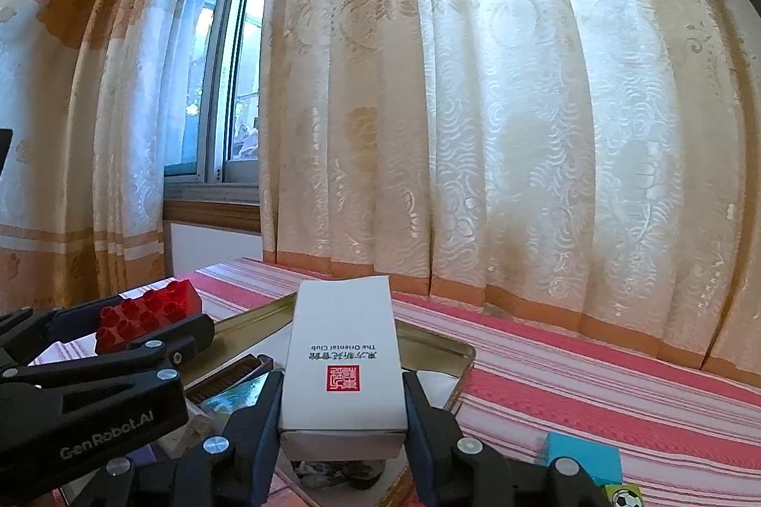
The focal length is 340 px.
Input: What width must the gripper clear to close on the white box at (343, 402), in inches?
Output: 1.6 inches
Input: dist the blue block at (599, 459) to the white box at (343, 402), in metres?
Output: 0.200 metres
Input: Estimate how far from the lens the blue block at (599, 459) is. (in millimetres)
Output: 158 millimetres
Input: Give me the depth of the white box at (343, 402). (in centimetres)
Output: 10.3 centimetres
